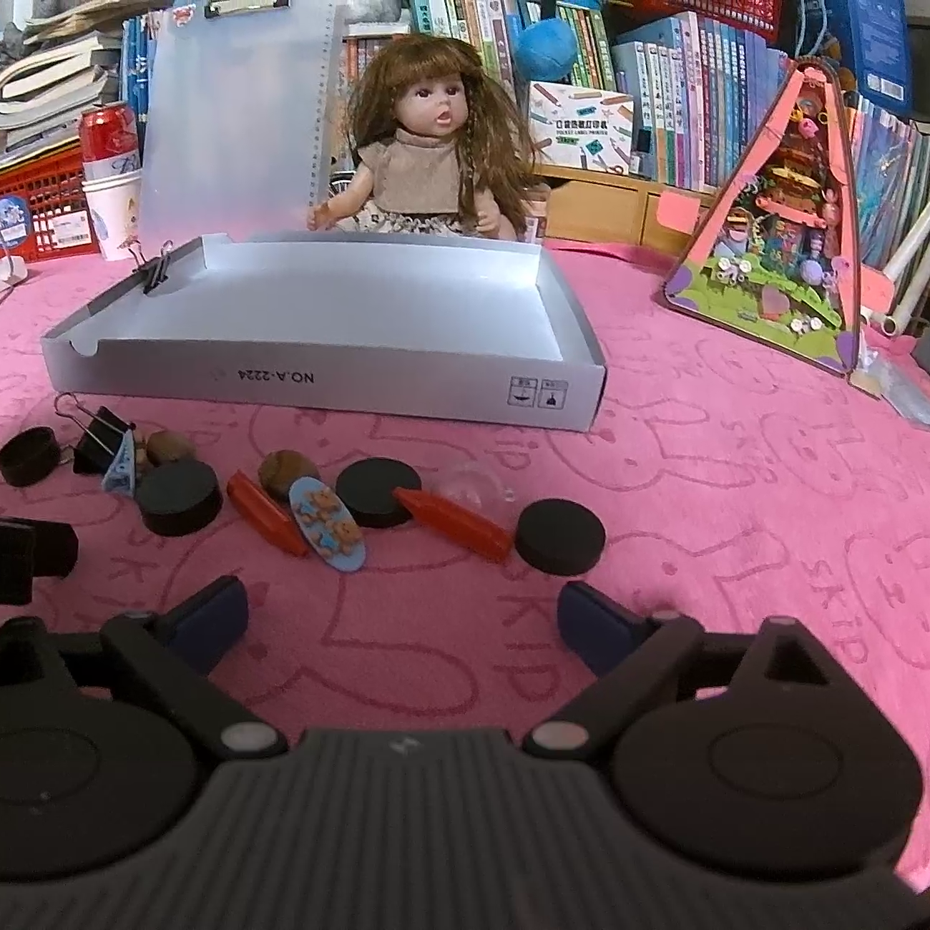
Q: Distance from the doll seen at (438,134) to the binder clip seen at (100,441)? Roughly is fine.
A: 0.39 metres.
Q: Which of the grey box seen at (478,330) and the binder clip seen at (100,441) is at the front, depth-wise?
A: The binder clip.
Q: Planning a pinch grasp on the bear-print clip seen at (323,518): how wide is it? Roughly is fine.
A: 0.02 metres.
Q: Is the doll seen at (438,134) or the bear-print clip seen at (323,518) the nearer one?
A: The bear-print clip.
